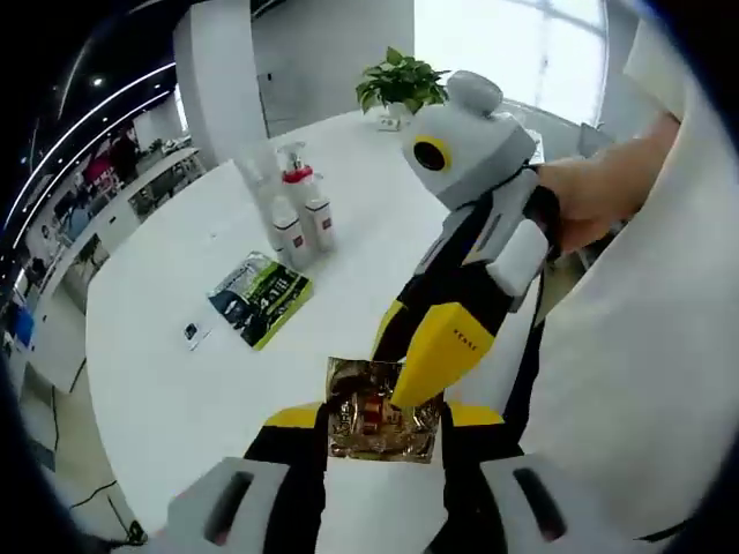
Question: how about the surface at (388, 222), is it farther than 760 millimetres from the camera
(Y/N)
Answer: N.

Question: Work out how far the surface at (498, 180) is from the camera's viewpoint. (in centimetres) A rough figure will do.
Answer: 12 centimetres.

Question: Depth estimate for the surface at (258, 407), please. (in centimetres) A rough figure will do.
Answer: 22 centimetres.

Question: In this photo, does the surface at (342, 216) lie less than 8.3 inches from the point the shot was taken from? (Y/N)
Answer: N.

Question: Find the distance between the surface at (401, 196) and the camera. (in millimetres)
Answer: 471 millimetres.

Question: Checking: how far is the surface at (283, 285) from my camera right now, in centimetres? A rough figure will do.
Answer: 32 centimetres.

